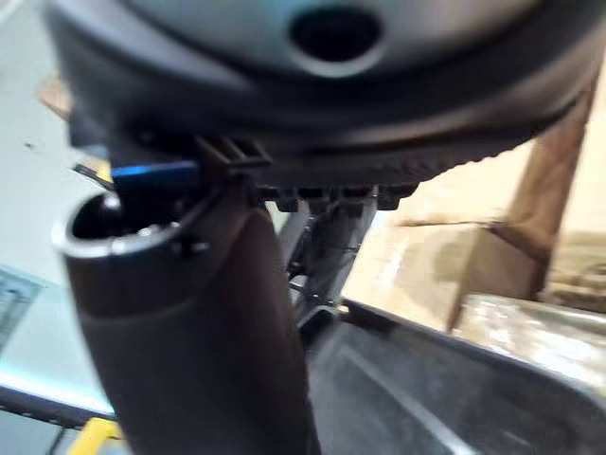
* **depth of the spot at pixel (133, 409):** 6.0 centimetres.
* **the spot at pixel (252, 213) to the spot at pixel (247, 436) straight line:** 4.9 centimetres.
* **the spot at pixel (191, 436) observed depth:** 6.1 centimetres.
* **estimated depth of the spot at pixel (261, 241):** 6.4 centimetres.
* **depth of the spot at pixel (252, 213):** 6.2 centimetres.
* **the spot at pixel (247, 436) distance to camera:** 6.4 centimetres.
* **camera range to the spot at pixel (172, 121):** 5.1 centimetres.
